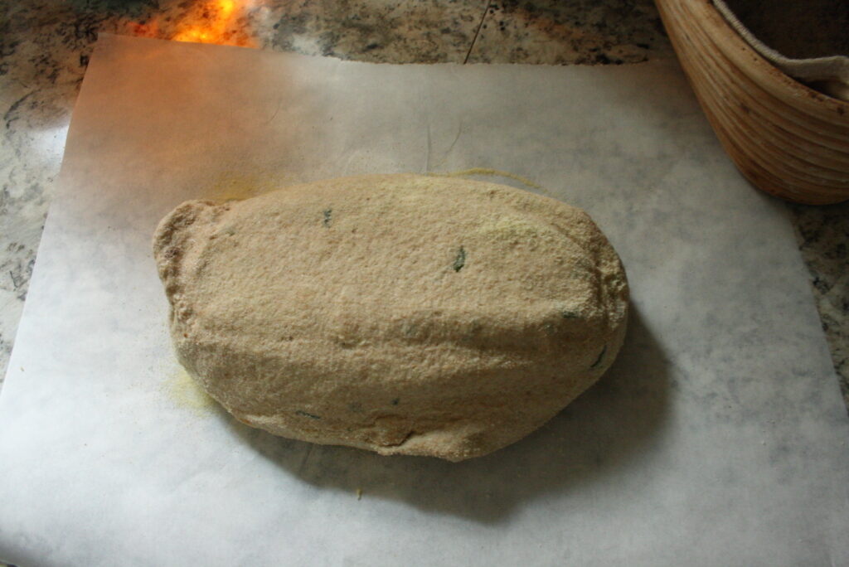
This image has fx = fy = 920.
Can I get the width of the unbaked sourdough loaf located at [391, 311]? 14.1 cm
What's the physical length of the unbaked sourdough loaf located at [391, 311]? 23.0 cm
